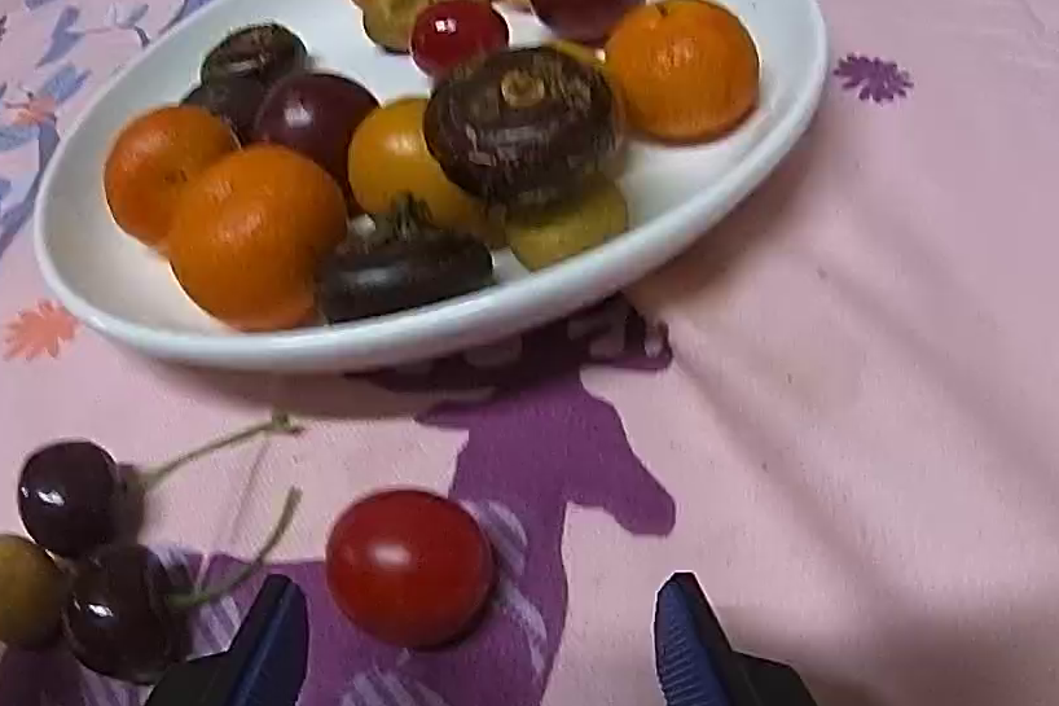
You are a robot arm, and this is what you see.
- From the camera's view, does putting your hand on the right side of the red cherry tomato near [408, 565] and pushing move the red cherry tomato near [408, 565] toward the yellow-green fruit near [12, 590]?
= yes
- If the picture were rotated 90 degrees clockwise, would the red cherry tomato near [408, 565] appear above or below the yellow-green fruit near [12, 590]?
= below
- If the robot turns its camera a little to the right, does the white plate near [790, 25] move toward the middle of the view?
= yes
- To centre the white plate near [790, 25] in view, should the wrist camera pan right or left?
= right
